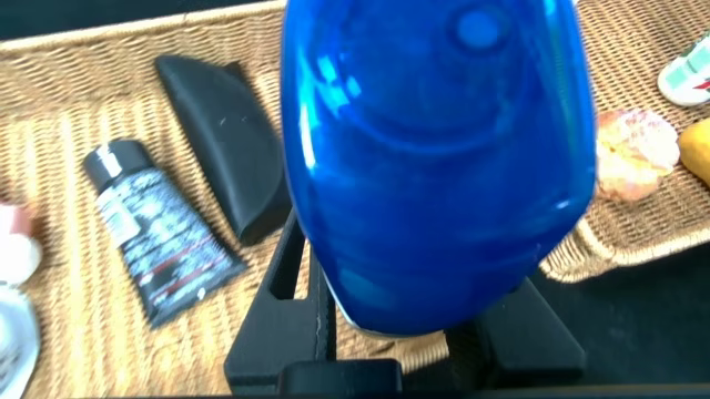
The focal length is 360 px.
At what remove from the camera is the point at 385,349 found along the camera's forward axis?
260 mm

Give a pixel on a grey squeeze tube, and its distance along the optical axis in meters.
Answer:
(166, 238), 0.255 meters

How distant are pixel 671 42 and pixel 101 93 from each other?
0.61 meters

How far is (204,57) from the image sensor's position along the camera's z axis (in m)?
0.32

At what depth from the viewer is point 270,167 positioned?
0.900 feet

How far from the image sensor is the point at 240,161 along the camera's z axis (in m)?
0.27

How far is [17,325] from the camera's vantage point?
23.8 centimetres

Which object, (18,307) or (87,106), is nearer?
(18,307)

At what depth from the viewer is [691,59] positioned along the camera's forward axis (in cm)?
33.7

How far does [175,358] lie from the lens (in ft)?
0.82

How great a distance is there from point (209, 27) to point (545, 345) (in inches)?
12.94

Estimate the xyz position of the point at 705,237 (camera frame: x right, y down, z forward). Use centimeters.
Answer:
(24.5, 2.7, 24.4)

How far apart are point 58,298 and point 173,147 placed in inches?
5.61

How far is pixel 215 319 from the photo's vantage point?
260 mm

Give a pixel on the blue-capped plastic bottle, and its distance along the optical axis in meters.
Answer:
(433,166), 0.051 meters

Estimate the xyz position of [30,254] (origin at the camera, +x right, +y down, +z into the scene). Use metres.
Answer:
(-0.224, 0.040, 0.250)

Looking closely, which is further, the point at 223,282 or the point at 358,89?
the point at 223,282

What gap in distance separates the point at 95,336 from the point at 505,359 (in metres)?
0.29

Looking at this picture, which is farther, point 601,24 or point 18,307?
point 601,24
